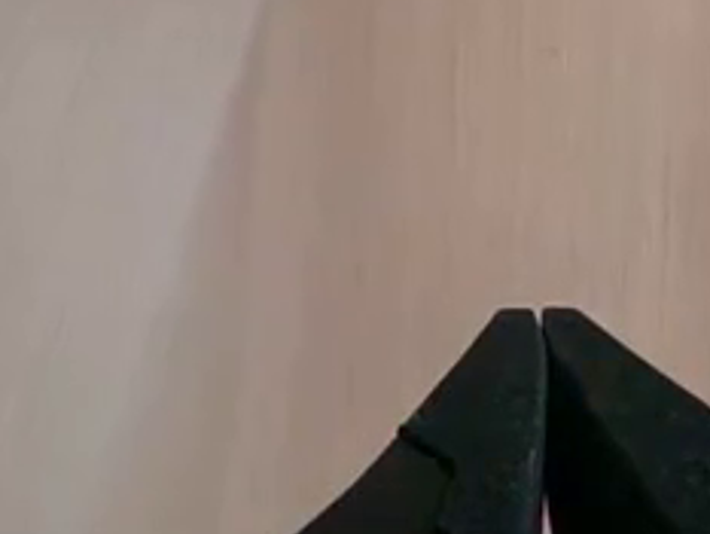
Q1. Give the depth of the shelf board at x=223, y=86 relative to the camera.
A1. About 0.207 meters.

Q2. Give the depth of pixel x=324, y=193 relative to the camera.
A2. About 0.194 meters.

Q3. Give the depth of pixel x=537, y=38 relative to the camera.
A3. About 0.208 meters.

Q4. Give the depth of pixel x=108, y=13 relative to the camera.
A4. About 0.217 meters.

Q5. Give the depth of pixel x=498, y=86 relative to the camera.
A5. About 0.203 meters.

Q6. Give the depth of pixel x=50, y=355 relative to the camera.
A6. About 0.183 meters.

